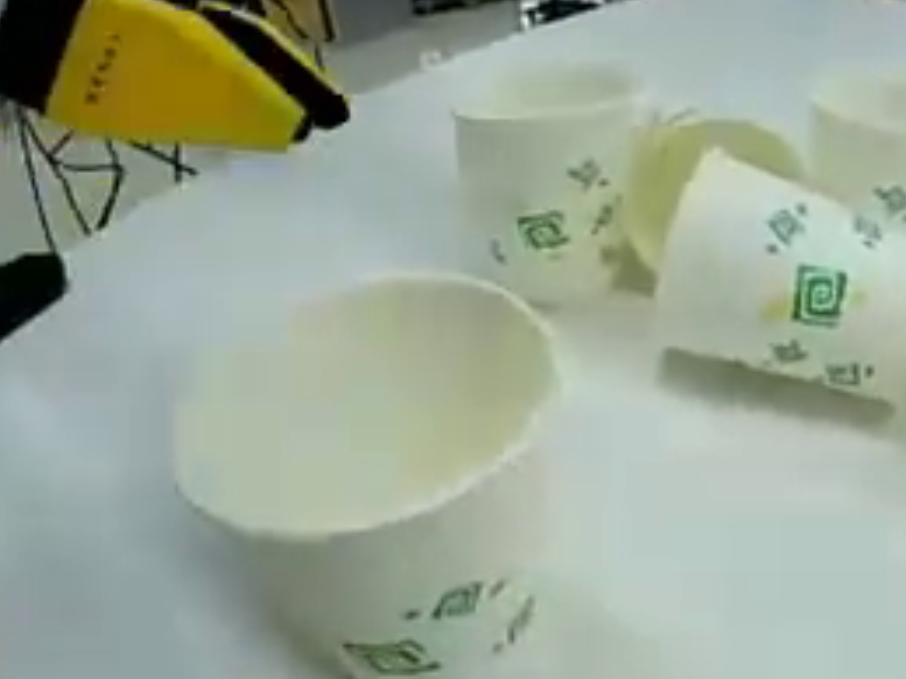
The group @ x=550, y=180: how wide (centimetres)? Around 6.5 centimetres across.
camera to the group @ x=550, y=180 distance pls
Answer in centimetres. Approximately 25.3 centimetres.
